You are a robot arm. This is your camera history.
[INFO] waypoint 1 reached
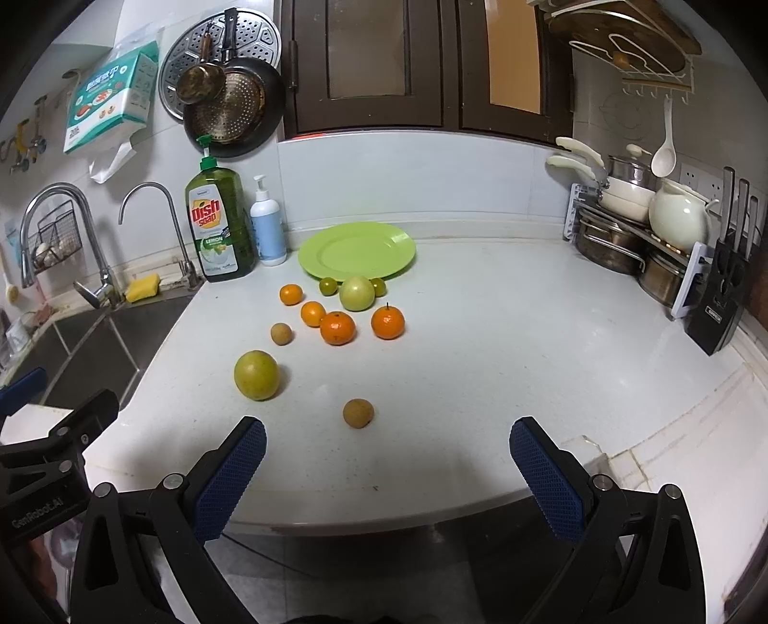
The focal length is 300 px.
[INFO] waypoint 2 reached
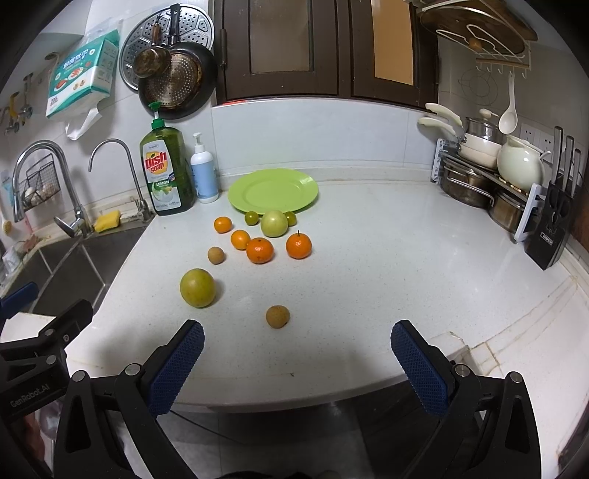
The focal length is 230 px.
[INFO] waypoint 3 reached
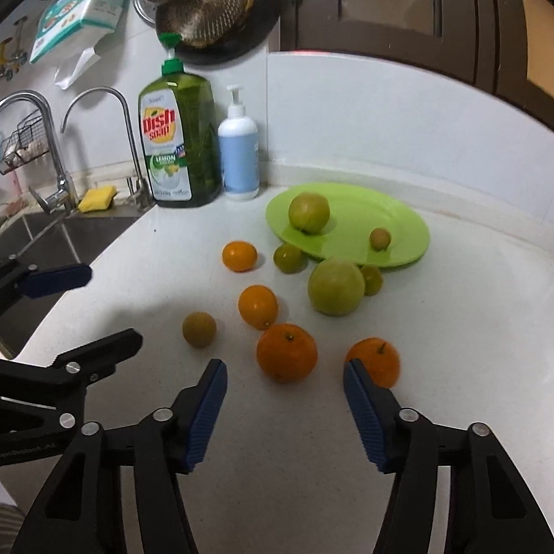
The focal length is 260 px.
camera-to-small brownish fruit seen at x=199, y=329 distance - 7.6 inches
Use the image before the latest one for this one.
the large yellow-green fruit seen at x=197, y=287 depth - 10.3 inches
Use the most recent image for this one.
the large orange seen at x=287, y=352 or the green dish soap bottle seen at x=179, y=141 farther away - the green dish soap bottle
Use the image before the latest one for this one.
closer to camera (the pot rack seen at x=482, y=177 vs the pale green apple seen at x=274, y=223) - the pale green apple
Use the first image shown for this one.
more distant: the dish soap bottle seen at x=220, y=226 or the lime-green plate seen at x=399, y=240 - the lime-green plate
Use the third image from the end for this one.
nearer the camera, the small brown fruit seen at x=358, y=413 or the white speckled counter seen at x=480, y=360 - the small brown fruit
